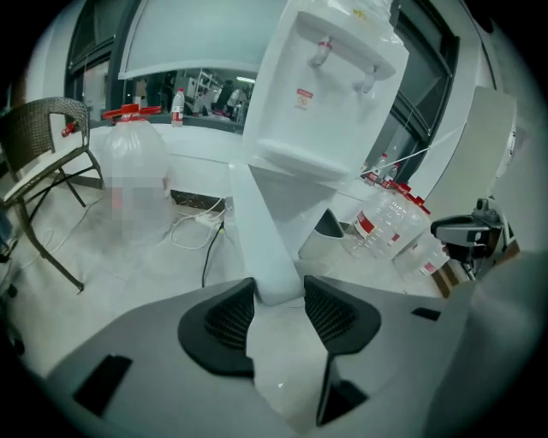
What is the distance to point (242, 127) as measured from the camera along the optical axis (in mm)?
665

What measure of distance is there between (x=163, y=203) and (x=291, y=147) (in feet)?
1.739

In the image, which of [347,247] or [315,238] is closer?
[315,238]

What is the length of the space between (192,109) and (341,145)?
84.9 cm

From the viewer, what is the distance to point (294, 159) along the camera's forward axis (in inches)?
10.00

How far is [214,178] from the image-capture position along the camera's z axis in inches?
22.06

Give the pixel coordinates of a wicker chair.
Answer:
(43, 146)

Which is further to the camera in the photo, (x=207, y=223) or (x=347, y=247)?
(x=347, y=247)

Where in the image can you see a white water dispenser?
[321,95]

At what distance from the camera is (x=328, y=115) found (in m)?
0.233

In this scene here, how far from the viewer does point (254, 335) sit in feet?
1.103

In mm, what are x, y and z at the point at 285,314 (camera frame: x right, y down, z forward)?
(37, 360, 414)

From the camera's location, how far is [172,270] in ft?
1.244

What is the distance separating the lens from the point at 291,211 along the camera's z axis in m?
0.427

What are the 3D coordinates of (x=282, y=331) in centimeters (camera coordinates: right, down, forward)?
(2.3, 40.1, 36.7)

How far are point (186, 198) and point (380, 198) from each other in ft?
3.490

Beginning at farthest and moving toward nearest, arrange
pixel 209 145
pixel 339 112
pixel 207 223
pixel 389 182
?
1. pixel 389 182
2. pixel 207 223
3. pixel 209 145
4. pixel 339 112

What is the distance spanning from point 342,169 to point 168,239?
0.678m

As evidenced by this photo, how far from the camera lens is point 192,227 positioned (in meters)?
0.538
